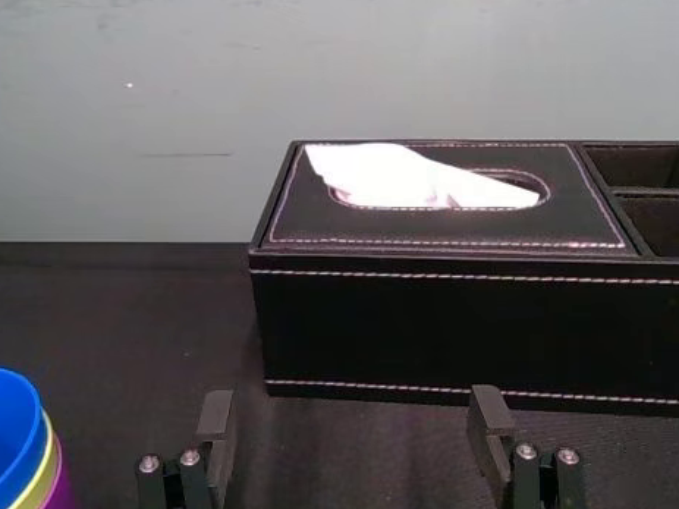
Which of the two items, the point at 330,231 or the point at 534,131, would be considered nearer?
the point at 330,231

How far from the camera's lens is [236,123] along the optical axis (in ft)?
2.16

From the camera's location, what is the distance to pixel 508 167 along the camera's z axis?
0.32 m

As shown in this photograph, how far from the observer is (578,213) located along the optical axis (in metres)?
0.28

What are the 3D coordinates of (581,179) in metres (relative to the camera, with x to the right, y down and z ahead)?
(0.127, -0.040, 0.306)

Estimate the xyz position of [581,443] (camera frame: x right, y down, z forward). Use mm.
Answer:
(117, 91, 288)

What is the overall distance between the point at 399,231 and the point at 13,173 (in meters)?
0.64

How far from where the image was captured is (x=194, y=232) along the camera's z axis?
29.58 inches

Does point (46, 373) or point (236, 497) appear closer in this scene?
point (236, 497)

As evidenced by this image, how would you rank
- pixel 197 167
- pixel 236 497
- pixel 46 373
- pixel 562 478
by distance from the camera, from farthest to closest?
pixel 197 167 > pixel 46 373 > pixel 236 497 > pixel 562 478

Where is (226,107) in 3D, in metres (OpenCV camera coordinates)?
(-0.129, -0.168, 0.648)

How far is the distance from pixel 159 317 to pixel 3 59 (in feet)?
1.51

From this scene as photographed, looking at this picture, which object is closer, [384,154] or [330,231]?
[330,231]

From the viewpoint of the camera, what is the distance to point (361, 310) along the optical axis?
276 millimetres

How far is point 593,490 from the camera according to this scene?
26.7 centimetres

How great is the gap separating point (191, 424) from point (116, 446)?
0.04m

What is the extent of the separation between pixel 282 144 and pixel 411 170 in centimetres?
39.8

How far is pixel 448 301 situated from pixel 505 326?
0.099 ft

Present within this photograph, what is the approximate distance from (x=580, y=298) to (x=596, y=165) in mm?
124

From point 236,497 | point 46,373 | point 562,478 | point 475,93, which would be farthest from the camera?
point 475,93

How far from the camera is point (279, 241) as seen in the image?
0.27 metres

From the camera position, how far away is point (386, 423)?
0.30 metres

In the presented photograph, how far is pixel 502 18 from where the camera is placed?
570mm
